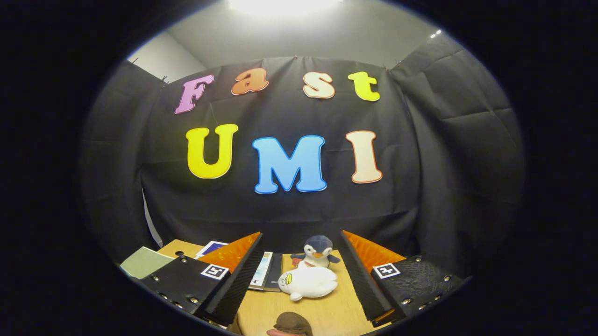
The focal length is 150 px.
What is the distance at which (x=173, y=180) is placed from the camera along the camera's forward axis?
2.172 feet

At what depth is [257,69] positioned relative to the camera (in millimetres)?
702

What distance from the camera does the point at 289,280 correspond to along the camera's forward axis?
1.177 ft

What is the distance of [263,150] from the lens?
2.323 feet

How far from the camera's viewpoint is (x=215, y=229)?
68.3 centimetres

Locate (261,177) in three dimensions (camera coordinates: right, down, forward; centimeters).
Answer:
(-20.3, 1.7, 70.8)

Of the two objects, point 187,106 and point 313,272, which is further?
point 187,106

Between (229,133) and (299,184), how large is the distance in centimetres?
47.0

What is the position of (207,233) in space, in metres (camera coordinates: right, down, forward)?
(-0.545, 0.385, 0.676)

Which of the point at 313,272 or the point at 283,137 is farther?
the point at 283,137

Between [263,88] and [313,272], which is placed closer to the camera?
[313,272]

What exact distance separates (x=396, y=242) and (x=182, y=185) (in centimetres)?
127.6

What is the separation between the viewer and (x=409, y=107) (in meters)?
0.667

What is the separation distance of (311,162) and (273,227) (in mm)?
411

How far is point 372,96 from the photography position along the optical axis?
2.357 ft

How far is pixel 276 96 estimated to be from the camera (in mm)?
705

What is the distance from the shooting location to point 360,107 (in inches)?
28.43

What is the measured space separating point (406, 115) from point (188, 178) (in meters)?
1.300

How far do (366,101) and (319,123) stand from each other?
332mm

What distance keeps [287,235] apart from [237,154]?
0.531 meters

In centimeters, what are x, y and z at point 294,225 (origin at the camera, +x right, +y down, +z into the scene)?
(-5.0, 29.3, 71.8)
